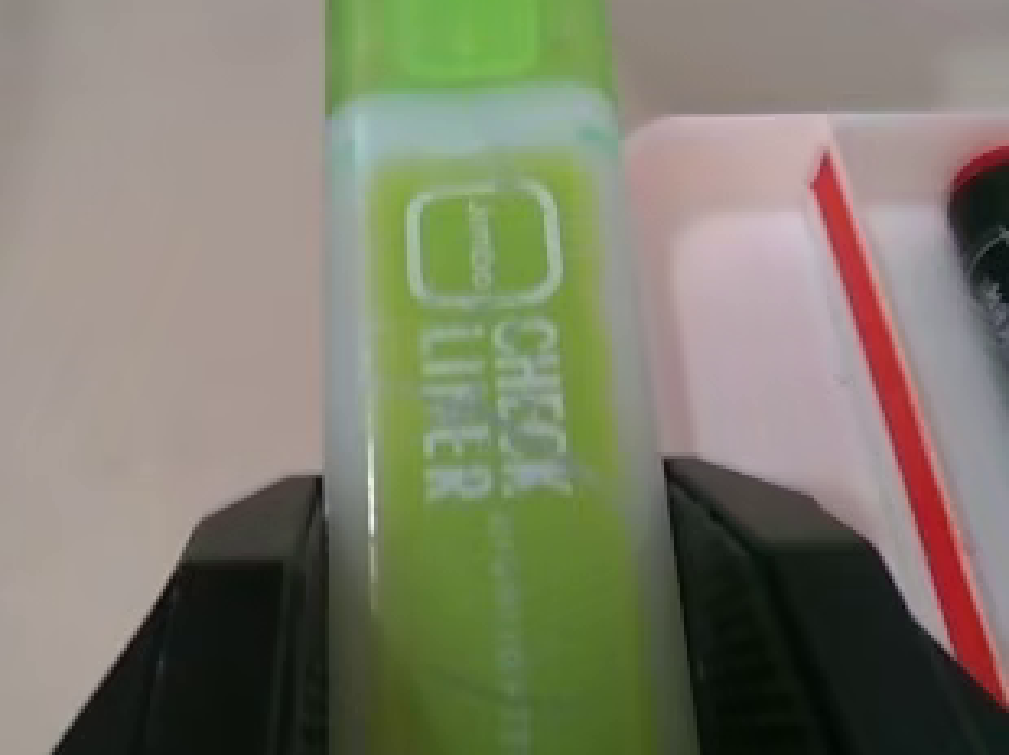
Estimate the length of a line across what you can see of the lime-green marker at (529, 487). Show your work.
Real span ≈ 2.3 cm
Edge pixels: (330, 491), (662, 486)
Span in the image = √((662 - 330)² + (491 - 486)²) = 332 px
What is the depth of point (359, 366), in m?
0.094
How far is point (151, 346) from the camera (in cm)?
21.1
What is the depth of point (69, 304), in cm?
21.7
